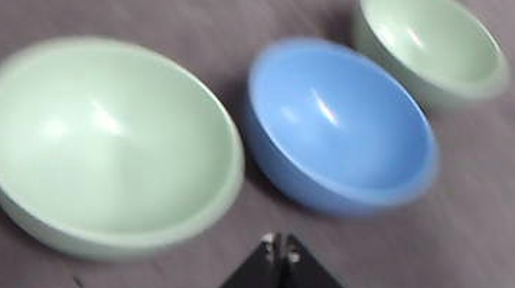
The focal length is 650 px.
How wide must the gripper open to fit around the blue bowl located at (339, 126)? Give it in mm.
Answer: 135 mm
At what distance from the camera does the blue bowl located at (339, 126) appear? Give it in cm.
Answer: 49.6 cm
